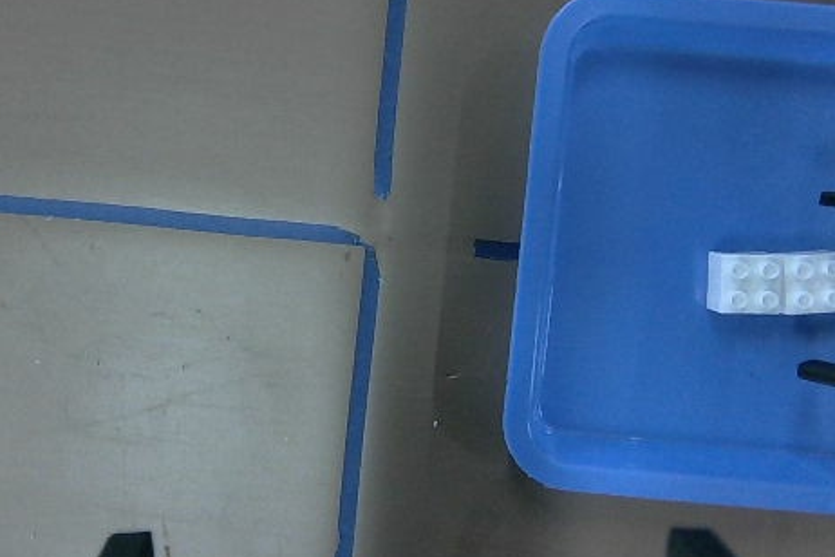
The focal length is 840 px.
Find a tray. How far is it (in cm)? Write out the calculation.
Pixel: (696, 116)
Endpoints: (710, 501), (753, 0)
Apparent span = sqrt((753 - 710)^2 + (501 - 0)^2) = 503 px
Actual span ≈ 26.4 cm
Distance from the camera = focal length * actual span / apparent span = 840 * 26.4 / 503 = 44.1 cm
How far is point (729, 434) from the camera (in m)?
0.474
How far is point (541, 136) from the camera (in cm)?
43.5
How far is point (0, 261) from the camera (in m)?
0.481
